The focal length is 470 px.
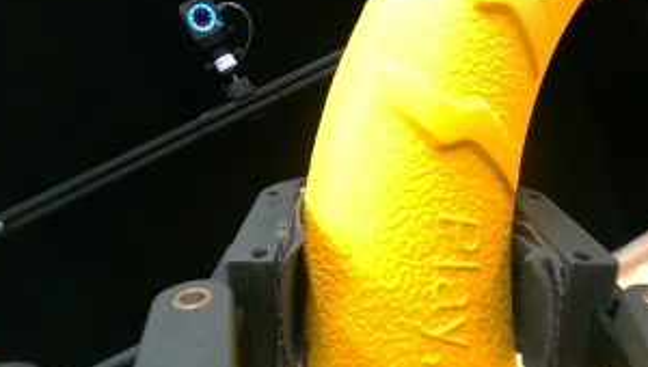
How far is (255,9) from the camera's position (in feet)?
3.428

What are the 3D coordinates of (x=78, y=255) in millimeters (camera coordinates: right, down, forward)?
(-512, 153, 1022)

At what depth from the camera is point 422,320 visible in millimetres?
75

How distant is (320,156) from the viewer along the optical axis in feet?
0.278

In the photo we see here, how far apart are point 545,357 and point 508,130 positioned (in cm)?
3.8

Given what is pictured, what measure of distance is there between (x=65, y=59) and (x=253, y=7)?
394 millimetres

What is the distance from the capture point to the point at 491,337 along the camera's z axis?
3.04 inches

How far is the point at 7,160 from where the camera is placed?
0.980m

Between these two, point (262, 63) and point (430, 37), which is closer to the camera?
point (430, 37)

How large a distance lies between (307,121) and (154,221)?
1.302 feet

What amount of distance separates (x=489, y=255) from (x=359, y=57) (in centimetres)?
4.1

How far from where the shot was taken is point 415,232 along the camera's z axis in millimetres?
75

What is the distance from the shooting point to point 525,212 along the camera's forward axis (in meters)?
0.085

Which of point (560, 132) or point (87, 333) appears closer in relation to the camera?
point (87, 333)

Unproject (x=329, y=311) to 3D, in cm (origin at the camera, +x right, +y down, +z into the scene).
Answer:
(0.1, 2.2, 8.0)

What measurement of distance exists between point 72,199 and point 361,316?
1.043 meters

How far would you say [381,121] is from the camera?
7.6 centimetres

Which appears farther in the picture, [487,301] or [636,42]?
[636,42]

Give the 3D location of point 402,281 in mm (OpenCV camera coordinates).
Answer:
(13, 16, 75)

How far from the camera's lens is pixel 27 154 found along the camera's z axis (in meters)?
0.985

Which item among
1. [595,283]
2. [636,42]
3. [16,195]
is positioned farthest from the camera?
[636,42]

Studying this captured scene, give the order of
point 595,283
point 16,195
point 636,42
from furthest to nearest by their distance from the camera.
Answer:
point 636,42
point 16,195
point 595,283

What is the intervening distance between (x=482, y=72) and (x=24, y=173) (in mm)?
1105
